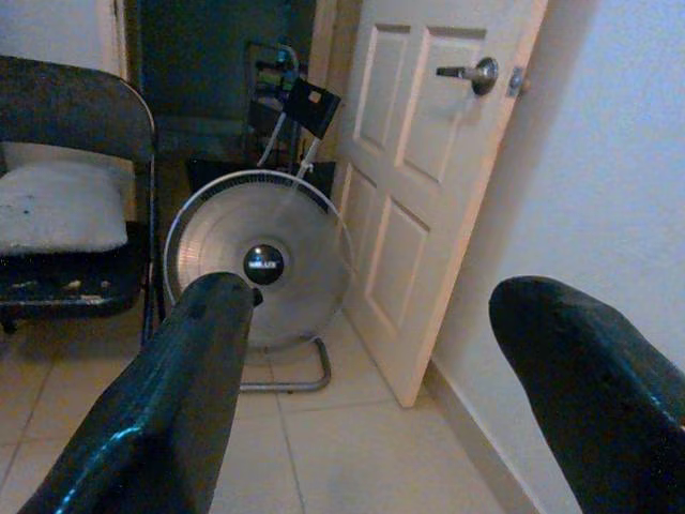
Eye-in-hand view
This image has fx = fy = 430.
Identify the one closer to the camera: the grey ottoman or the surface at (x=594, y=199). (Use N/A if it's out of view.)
N/A
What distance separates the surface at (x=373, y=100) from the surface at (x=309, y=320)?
I get 24.7 inches.
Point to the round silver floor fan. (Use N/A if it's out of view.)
(x=257, y=263)
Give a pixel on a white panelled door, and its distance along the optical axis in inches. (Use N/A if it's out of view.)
(x=428, y=161), 38.0 inches
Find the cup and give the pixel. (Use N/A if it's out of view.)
N/A
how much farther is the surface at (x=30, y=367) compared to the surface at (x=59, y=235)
9.8 inches, approximately.
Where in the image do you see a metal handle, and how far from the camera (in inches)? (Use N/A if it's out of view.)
(x=471, y=72), 31.2 inches
